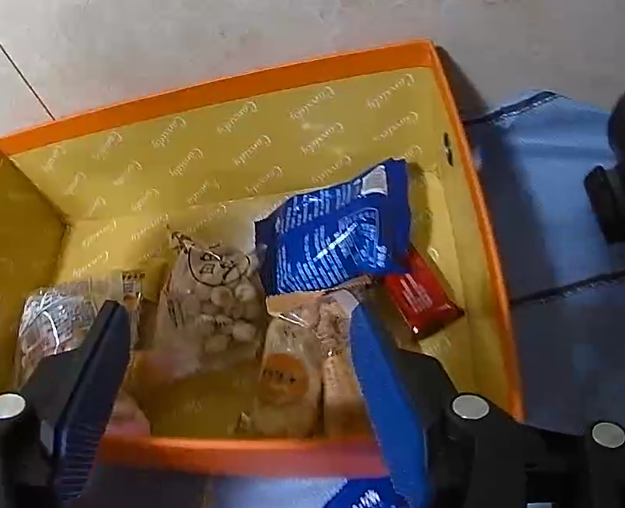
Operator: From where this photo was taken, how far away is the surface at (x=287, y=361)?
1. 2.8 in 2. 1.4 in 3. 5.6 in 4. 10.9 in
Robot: 4
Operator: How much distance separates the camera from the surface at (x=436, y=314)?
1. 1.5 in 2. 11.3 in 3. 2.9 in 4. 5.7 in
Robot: 2
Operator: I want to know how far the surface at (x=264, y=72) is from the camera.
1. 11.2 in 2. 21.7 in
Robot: 1
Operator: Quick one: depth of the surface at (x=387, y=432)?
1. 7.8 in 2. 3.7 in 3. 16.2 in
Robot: 2
